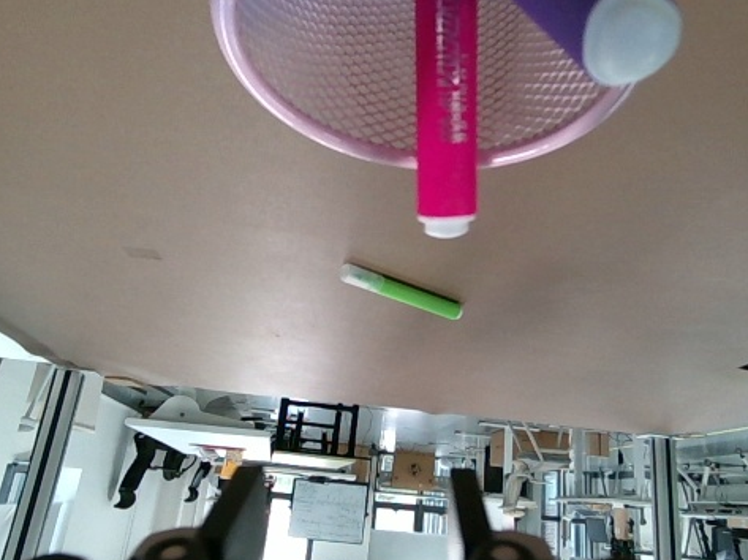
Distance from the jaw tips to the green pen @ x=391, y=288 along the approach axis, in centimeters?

37.3 centimeters

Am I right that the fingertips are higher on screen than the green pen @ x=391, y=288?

no

